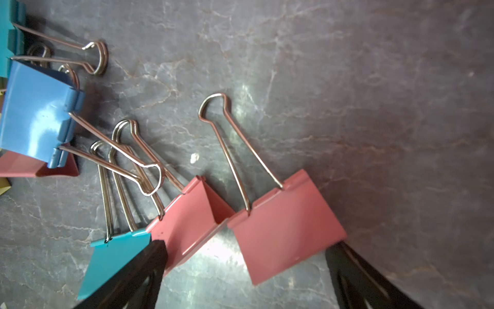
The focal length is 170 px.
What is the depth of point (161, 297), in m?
0.13
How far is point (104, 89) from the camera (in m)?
0.13
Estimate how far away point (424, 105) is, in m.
0.09
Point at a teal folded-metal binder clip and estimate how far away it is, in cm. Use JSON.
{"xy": [115, 249], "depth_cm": 12.1}
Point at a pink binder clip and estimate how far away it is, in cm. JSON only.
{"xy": [289, 225], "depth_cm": 8.9}
